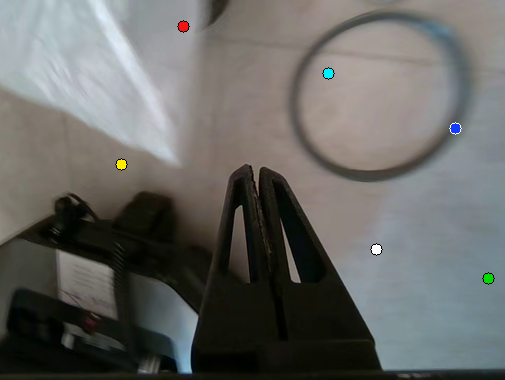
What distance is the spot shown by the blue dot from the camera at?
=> Roughly 53.4 cm.
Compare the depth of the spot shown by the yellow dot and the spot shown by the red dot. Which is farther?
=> The spot shown by the yellow dot.
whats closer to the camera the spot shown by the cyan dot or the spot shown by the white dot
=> The spot shown by the cyan dot.
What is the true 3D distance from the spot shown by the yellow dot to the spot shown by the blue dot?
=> Roughly 58.3 cm.
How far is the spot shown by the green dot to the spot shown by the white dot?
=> Roughly 18.9 cm.
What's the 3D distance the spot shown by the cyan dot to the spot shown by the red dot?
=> Roughly 23.9 cm.
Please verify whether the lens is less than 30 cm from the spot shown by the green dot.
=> No.
